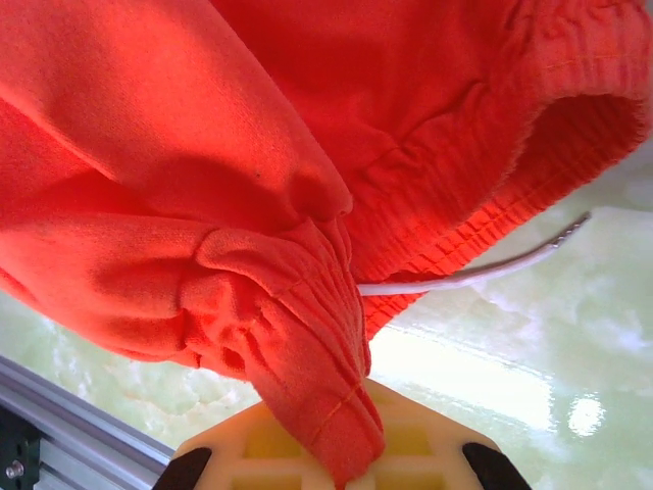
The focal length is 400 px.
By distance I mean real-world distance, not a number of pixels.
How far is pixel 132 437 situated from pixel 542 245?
0.293 m

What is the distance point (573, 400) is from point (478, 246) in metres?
0.080

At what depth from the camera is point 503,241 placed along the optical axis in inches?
6.78

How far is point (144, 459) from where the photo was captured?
0.926 feet

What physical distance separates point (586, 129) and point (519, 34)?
43 millimetres

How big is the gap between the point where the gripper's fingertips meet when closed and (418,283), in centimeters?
9.8

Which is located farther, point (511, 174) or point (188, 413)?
point (188, 413)

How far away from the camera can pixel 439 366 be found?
192mm

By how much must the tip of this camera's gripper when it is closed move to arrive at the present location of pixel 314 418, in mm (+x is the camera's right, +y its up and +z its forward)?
(-4, 7, -25)

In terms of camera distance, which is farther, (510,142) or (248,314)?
(510,142)

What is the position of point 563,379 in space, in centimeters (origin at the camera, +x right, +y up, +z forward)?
(10.2, -5.8, 17.2)

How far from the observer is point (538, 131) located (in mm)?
148

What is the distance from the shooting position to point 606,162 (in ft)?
0.474

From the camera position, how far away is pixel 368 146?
16.9 centimetres

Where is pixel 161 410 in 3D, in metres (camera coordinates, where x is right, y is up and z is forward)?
(-0.114, -0.112, 0.268)

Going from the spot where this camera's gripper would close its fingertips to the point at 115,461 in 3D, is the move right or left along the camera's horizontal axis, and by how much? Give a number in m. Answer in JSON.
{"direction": "left", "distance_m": 0.161}

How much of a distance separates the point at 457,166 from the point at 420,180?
1.5cm

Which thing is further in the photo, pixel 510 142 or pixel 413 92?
pixel 413 92

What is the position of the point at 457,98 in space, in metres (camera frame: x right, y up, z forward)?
(0.050, 0.057, 0.154)

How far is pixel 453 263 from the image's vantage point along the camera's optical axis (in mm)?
177

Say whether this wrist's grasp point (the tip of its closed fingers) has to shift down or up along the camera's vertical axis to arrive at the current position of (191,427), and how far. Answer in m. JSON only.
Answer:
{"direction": "down", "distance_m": 0.083}

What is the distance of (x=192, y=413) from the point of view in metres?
0.258

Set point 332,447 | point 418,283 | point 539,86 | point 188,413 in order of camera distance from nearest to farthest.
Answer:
point 332,447, point 539,86, point 418,283, point 188,413

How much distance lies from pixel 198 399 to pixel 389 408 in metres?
0.212

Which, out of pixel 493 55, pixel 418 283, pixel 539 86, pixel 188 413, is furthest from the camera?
pixel 188 413

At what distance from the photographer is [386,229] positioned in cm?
17.0

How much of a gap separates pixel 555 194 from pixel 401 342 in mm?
96
